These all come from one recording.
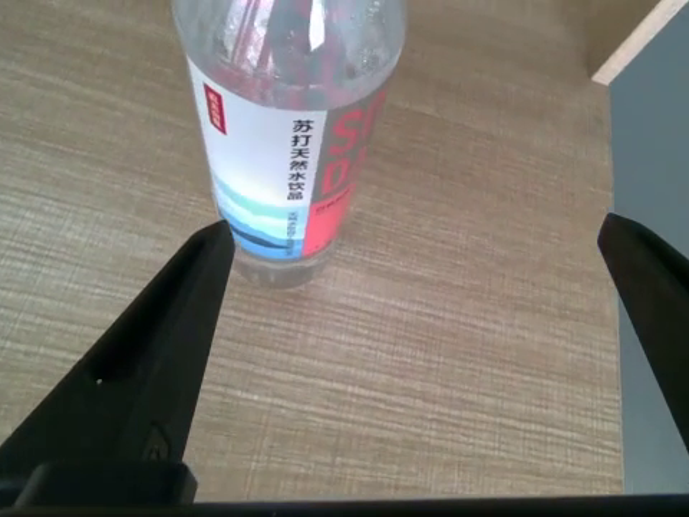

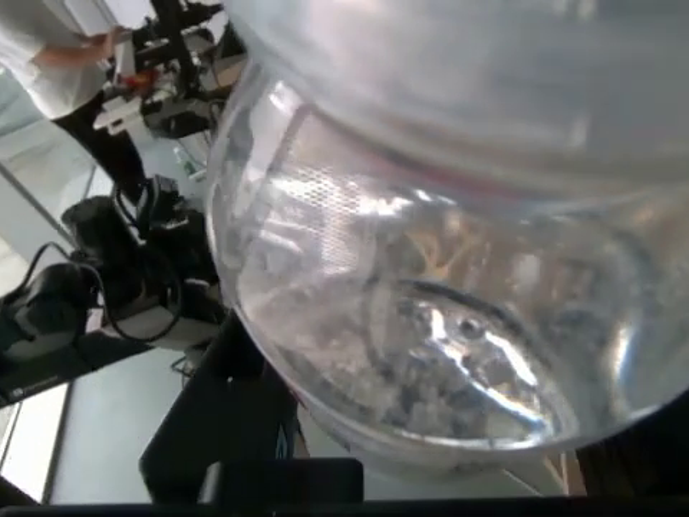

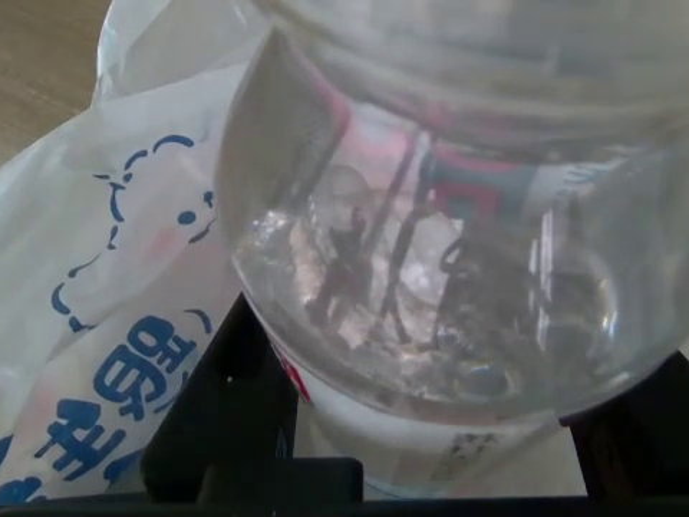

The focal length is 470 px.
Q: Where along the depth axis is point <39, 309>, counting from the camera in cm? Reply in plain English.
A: Measured from the camera, point <39, 309> is 13.9 cm away.
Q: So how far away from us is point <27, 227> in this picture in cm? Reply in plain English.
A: Point <27, 227> lies at roughly 13.5 cm from the camera.
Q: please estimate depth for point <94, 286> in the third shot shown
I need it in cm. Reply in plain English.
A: Seen from the camera, point <94, 286> in the third shot shown lies at a depth of 14.5 cm.
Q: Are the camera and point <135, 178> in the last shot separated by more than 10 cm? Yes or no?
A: Yes
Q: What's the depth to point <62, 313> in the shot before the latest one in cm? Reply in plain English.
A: Point <62, 313> in the shot before the latest one has a depth from the camera of 57.8 cm.
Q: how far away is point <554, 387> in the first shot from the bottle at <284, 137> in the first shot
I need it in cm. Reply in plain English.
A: distance from the bottle at <284, 137> in the first shot to point <554, 387> in the first shot is roughly 21.9 cm
